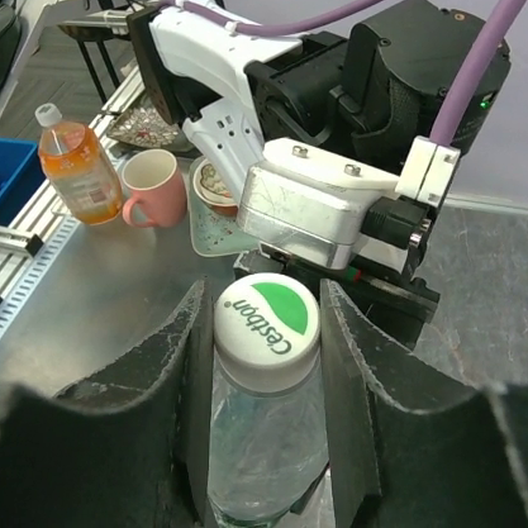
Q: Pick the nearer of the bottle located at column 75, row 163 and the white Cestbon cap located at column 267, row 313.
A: The white Cestbon cap
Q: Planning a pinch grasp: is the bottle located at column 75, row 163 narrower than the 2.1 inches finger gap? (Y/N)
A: N
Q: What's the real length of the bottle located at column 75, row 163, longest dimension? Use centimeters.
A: 19.8 centimeters
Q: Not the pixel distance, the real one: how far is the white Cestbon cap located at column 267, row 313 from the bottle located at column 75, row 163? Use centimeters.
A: 64.6 centimeters
